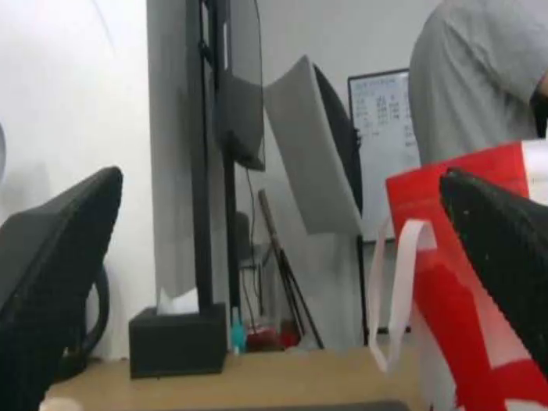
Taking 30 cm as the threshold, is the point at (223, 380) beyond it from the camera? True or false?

True

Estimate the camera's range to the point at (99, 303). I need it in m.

About 0.879 m

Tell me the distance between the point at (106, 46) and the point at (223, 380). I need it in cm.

About 67.9 cm

